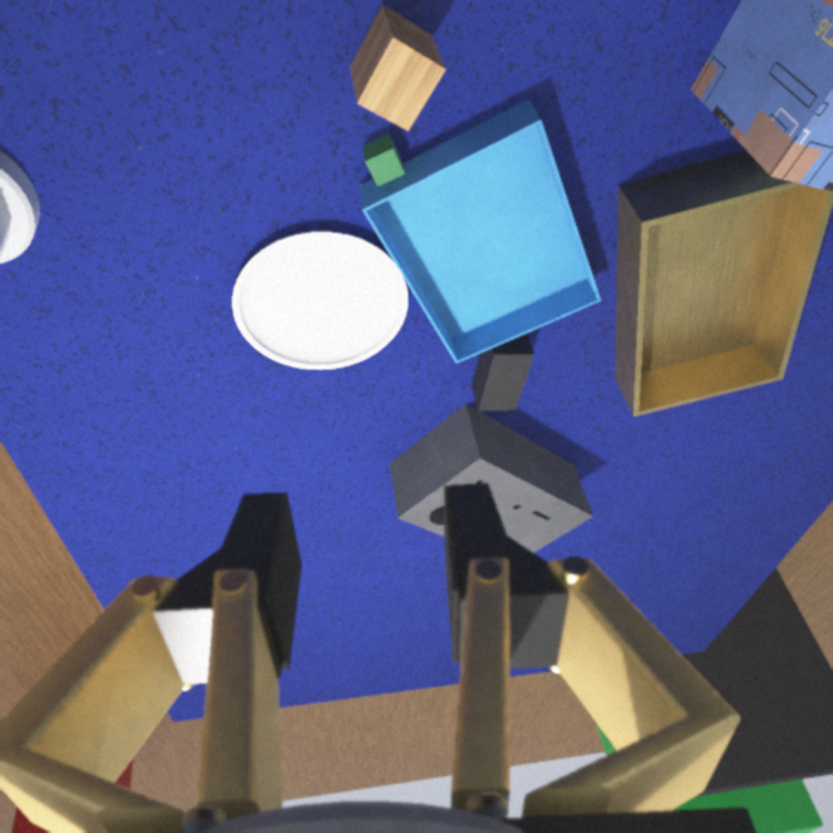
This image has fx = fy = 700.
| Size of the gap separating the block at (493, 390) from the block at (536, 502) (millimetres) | 26 |
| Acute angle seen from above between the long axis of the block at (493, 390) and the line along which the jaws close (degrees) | 81 |
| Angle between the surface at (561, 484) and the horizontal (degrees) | 90 |
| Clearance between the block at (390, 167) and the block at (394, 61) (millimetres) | 27 |
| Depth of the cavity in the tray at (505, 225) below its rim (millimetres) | 29 |
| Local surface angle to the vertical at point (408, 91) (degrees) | 90 |
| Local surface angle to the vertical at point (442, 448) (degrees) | 0 |
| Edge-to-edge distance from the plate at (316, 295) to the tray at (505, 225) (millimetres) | 4 |
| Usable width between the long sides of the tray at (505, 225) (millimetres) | 129 |
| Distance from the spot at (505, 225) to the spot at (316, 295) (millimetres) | 162 |
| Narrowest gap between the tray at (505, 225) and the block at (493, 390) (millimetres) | 6 |
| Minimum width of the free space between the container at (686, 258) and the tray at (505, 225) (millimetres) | 24 |
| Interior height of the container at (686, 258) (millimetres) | 47 |
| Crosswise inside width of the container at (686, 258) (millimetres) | 134 |
